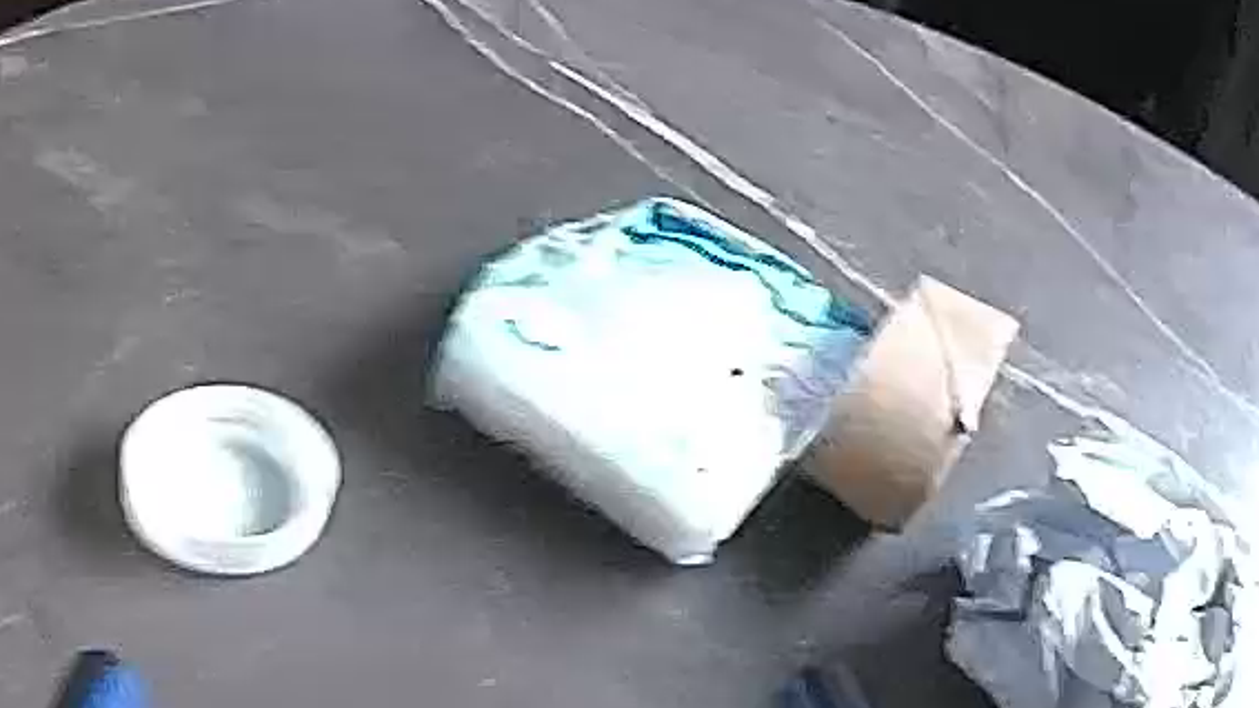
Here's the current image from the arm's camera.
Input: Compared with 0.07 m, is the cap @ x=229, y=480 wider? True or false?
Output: false
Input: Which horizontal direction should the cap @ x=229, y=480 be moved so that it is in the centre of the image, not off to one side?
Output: right
